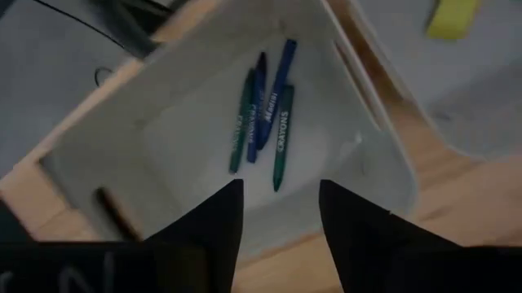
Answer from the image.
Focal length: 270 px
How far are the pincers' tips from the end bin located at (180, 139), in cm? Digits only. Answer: 14.4
